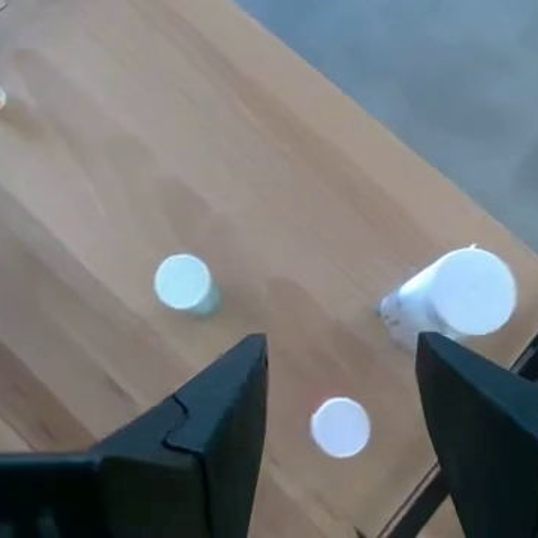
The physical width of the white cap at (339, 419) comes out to 2.7 cm.
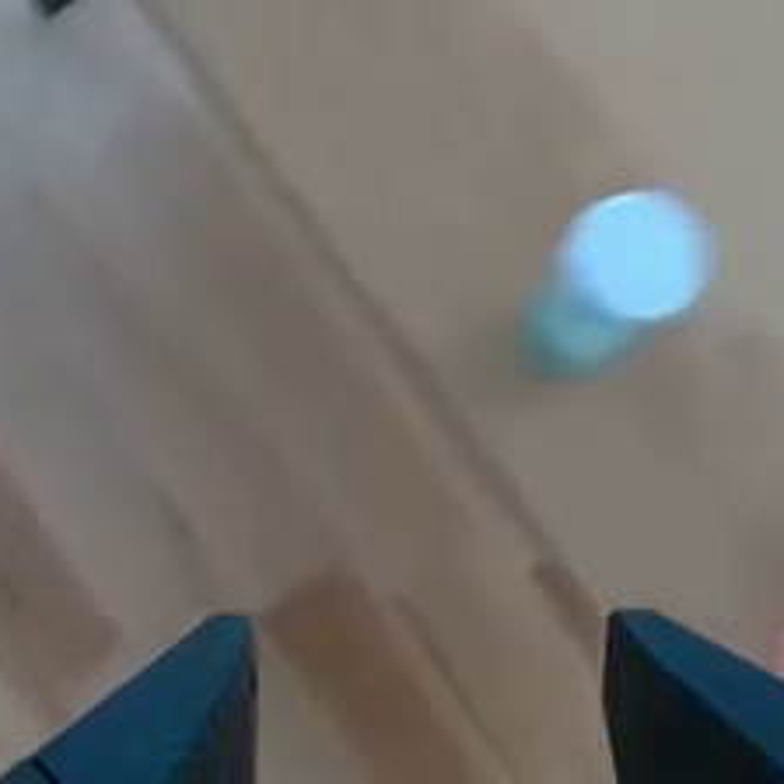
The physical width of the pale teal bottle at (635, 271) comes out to 2.6 cm.
